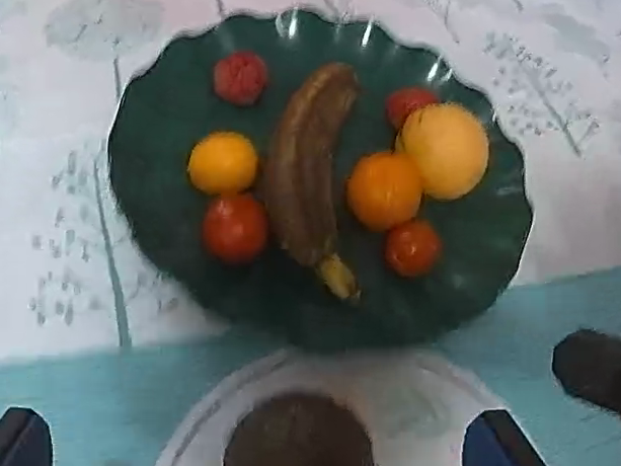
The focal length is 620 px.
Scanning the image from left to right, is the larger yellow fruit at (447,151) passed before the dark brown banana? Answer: no
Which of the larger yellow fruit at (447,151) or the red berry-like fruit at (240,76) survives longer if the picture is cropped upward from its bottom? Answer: the red berry-like fruit
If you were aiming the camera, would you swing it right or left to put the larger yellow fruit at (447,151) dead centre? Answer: right
